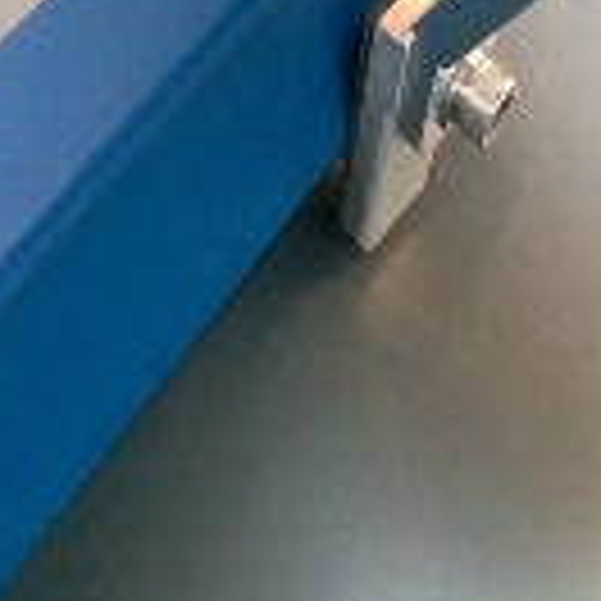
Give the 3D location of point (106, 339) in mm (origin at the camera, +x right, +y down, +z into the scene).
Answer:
(-31, 5, 113)

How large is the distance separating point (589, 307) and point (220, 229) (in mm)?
71

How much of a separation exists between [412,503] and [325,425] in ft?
0.057

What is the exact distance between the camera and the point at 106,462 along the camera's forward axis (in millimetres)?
125

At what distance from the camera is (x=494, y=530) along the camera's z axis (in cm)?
12.3

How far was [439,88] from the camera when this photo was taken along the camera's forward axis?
127 mm

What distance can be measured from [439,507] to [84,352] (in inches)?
2.44

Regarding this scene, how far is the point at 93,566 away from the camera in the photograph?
0.118 meters

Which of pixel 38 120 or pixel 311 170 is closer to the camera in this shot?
pixel 38 120

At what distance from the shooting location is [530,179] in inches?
5.97

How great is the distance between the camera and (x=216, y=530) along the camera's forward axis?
0.397 ft

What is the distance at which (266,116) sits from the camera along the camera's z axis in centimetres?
12.5

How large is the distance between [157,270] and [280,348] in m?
0.028

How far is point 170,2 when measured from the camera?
0.367 ft

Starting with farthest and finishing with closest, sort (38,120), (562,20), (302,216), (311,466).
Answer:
(562,20) > (302,216) > (311,466) > (38,120)

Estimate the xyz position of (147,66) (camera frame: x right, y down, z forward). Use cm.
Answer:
(-2.3, -2.7, 10.6)

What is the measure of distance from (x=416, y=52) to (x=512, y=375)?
47 mm

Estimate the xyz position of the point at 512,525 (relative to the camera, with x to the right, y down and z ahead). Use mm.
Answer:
(35, 28, 124)

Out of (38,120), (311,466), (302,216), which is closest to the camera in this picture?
(38,120)

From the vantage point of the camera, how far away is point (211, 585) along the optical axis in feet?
0.385

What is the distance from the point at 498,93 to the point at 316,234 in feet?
0.133

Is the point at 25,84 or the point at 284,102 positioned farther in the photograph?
the point at 284,102

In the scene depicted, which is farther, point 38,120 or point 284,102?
point 284,102
